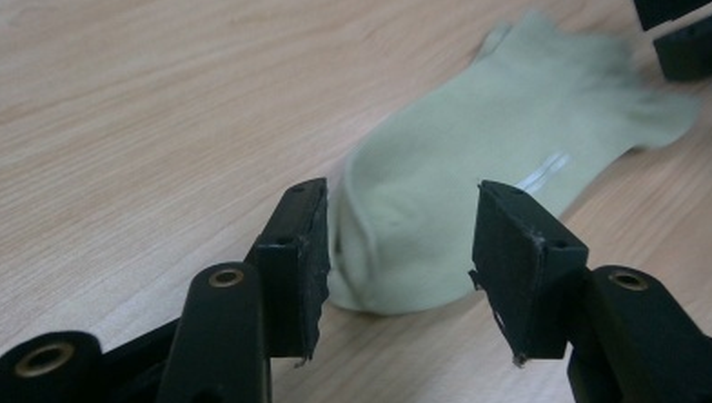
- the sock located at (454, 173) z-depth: 17.1 cm.
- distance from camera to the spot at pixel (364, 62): 20.1 cm.
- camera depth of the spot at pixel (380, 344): 13.8 cm.
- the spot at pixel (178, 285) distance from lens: 14.2 cm.
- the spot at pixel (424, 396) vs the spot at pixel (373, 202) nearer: The spot at pixel (424, 396).
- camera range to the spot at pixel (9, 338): 13.0 cm.
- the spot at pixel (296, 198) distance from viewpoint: 9.5 cm.
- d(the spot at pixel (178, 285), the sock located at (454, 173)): 11.8 cm.
